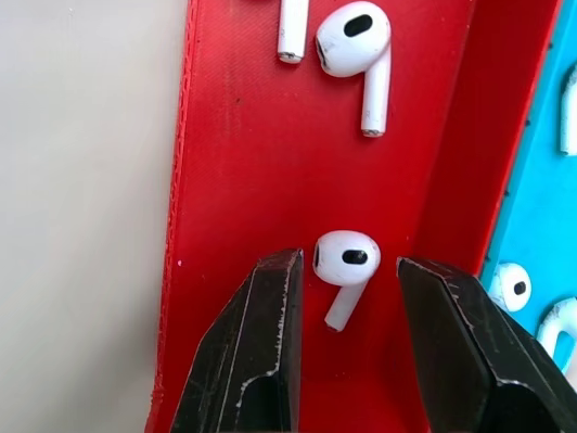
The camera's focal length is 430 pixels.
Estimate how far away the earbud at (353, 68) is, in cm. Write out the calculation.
True size ≈ 1.6 cm
Endpoints: (323, 68), (389, 68)
Size in pixels = 389 − 323 = 66 px
Depth = focal length × true size ÷ size in pixels = 430 × 1.6 ÷ 66 = 10.4 cm
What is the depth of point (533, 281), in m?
0.139
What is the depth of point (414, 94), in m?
0.112
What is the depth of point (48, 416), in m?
0.115
